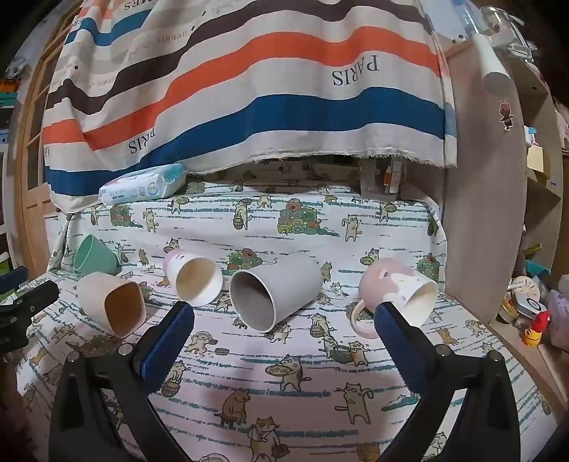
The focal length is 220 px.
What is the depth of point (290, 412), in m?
0.145
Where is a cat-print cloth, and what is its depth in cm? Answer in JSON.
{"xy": [305, 390], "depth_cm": 17.0}
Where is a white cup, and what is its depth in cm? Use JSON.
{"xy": [275, 291], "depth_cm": 23.5}
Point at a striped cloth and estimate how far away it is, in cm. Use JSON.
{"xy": [214, 85], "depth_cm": 33.9}
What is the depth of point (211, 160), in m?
0.419
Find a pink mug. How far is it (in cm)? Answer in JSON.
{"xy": [388, 281], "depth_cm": 24.7}
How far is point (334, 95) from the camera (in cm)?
33.9
